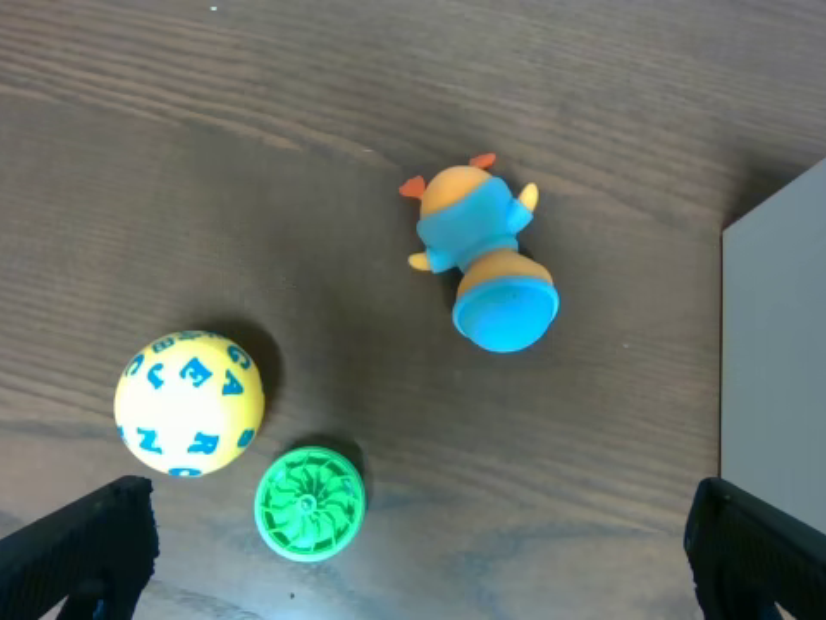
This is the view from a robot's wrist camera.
> Someone directly behind the camera, looking where it looks, wants to face the yellow lettered ball at <190, 393>. Should they turn left or right?
left
> If this picture were rotated 90 degrees counterclockwise, which of the green disc at <308, 507> or the yellow lettered ball at <190, 393> would be further left?
the yellow lettered ball
> After a top-bottom mirror of this image, would the yellow lettered ball at <190, 393> sit in the left or right half?
left
